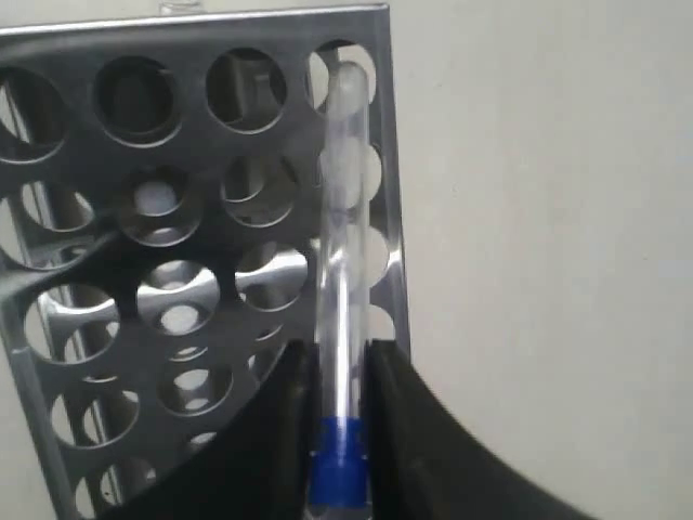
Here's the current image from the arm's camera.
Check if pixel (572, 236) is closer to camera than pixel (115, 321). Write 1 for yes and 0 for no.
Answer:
0
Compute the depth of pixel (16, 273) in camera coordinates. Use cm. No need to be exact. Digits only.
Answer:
13
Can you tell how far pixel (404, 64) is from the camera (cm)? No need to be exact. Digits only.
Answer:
24
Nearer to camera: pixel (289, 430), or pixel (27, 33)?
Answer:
pixel (289, 430)
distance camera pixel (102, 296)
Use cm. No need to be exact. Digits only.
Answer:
14
